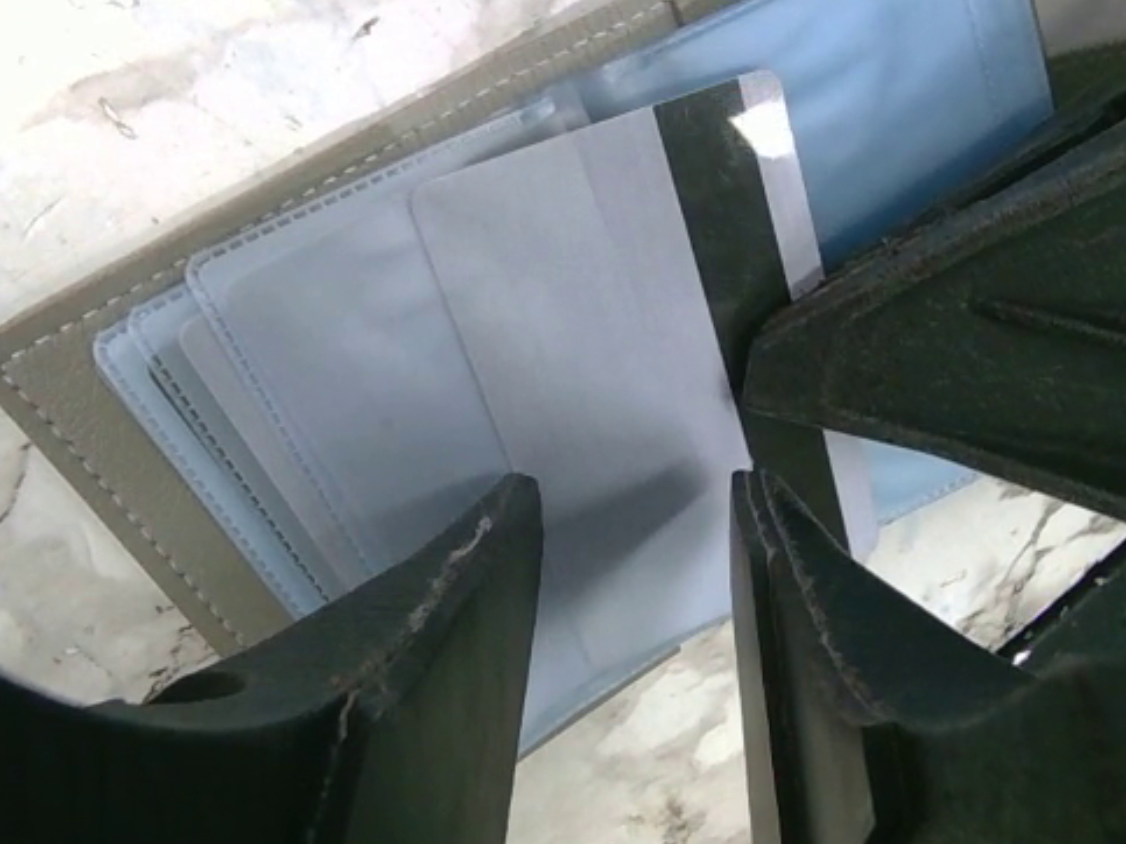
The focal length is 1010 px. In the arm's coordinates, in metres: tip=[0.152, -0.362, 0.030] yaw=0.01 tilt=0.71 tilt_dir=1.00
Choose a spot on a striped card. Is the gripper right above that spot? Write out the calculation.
Striped card: at (579, 332)
Going straight down, the gripper lands at: (617, 474)
Offset right in the image: about -0.006 m
Offset up in the image: about 0.024 m
Image right, in the arm's axes = (cos(yaw), sin(yaw)) = (cos(0.01), sin(0.01)) = (1.000, 0.010)
Image up, in the arm's axes = (-sin(yaw), cos(yaw)) = (-0.010, 1.000)
Move = offset right * image right + offset up * image up = -0.006 * (1.000, 0.010) + 0.024 * (-0.010, 1.000) = (-0.006, 0.024) m
Goal = tip + move = (0.152, -0.362) + (-0.006, 0.024) = (0.146, -0.338) m
Distance to move = sqrt((-0.006)^2 + 0.024^2) = 0.025 m
Lined up (within 0.02 m)? 0.025 >= 0.02, so no
